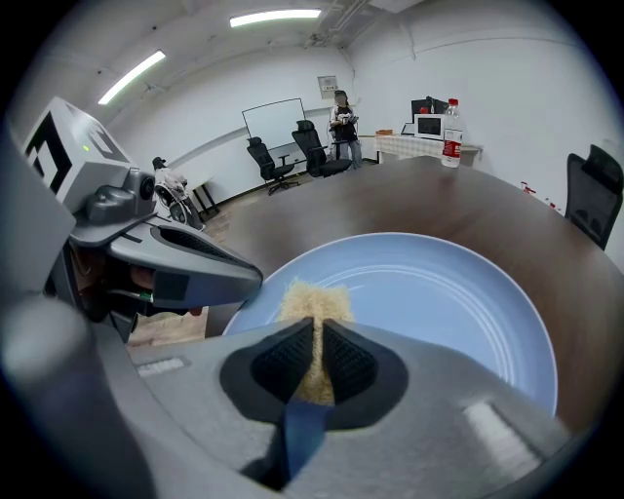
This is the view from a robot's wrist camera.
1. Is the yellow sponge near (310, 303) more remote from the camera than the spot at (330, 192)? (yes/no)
no
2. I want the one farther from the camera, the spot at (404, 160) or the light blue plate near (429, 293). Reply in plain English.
The spot at (404, 160) is further away.
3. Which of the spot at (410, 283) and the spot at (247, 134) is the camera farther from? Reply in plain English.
Probably the spot at (247, 134).
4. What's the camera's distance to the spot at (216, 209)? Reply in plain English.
About 126.3 inches.
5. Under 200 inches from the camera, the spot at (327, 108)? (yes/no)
yes
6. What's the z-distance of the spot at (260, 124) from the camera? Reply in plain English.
103.6 inches or so.
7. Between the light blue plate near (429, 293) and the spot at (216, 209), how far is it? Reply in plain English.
It's about 161.5 inches.
